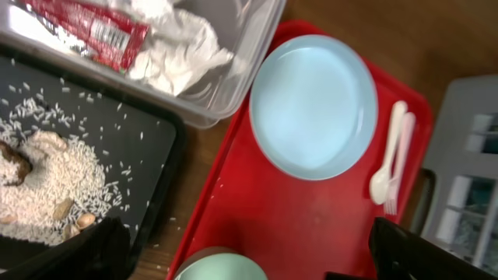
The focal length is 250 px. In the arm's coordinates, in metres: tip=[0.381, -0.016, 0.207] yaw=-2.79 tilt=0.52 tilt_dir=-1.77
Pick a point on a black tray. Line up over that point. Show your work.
Black tray: pixel (158, 150)
Spot straight below the gripper: (195, 165)
Offset right in the image ≈ -0.042 m
Offset up in the image ≈ 0.018 m
Image right, in the arm's axes = (cos(yaw), sin(yaw)) = (cos(-2.79), sin(-2.79)) = (-0.939, -0.344)
Image up, in the arm's axes = (-sin(yaw), cos(yaw)) = (0.344, -0.939)
Move = offset right * image right + offset up * image up = -0.042 * (-0.939, -0.344) + 0.018 * (0.344, -0.939) = (0.046, -0.002) m
Goal = tip + move = (0.381, -0.016) + (0.046, -0.002) = (0.427, -0.018) m
Distance to move = sqrt(0.046^2 + (-0.002)^2) = 0.046 m
Lined up before moving (within 0.02 m)? 0.046 >= 0.02, so no
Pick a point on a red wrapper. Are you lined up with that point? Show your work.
Red wrapper: pixel (113, 34)
Spot straight below the gripper: (195, 165)
Offset right in the image ≈ -0.083 m
Offset up in the image ≈ 0.132 m
Image right, in the arm's axes = (cos(yaw), sin(yaw)) = (cos(-2.79), sin(-2.79)) = (-0.939, -0.344)
Image up, in the arm's axes = (-sin(yaw), cos(yaw)) = (0.344, -0.939)
Move = offset right * image right + offset up * image up = -0.083 * (-0.939, -0.344) + 0.132 * (0.344, -0.939) = (0.123, -0.095) m
Goal = tip + move = (0.381, -0.016) + (0.123, -0.095) = (0.504, -0.111) m
Distance to move = sqrt(0.123^2 + (-0.095)^2) = 0.155 m
Lined up (within 0.02 m)? 0.155 >= 0.02, so no
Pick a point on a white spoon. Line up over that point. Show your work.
White spoon: pixel (379, 181)
Spot straight below the gripper: (195, 165)
Offset right in the image ≈ 0.265 m
Offset up in the image ≈ -0.030 m
Image right, in the arm's axes = (cos(yaw), sin(yaw)) = (cos(-2.79), sin(-2.79)) = (-0.939, -0.344)
Image up, in the arm's axes = (-sin(yaw), cos(yaw)) = (0.344, -0.939)
Move = offset right * image right + offset up * image up = 0.265 * (-0.939, -0.344) + (-0.030) * (0.344, -0.939) = (-0.259, -0.063) m
Goal = tip + move = (0.381, -0.016) + (-0.259, -0.063) = (0.122, -0.079) m
Distance to move = sqrt((-0.259)^2 + (-0.063)^2) = 0.267 m
Lined up before moving (within 0.02 m)? 0.267 >= 0.02, so no
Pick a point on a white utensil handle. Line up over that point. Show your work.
White utensil handle: pixel (400, 108)
Spot straight below the gripper: (195, 165)
Offset right in the image ≈ 0.300 m
Offset up in the image ≈ 0.080 m
Image right, in the arm's axes = (cos(yaw), sin(yaw)) = (cos(-2.79), sin(-2.79)) = (-0.939, -0.344)
Image up, in the arm's axes = (-sin(yaw), cos(yaw)) = (0.344, -0.939)
Move = offset right * image right + offset up * image up = 0.300 * (-0.939, -0.344) + 0.080 * (0.344, -0.939) = (-0.254, -0.178) m
Goal = tip + move = (0.381, -0.016) + (-0.254, -0.178) = (0.127, -0.194) m
Distance to move = sqrt((-0.254)^2 + (-0.178)^2) = 0.310 m
Lined up before moving (within 0.02 m)? 0.310 >= 0.02, so no
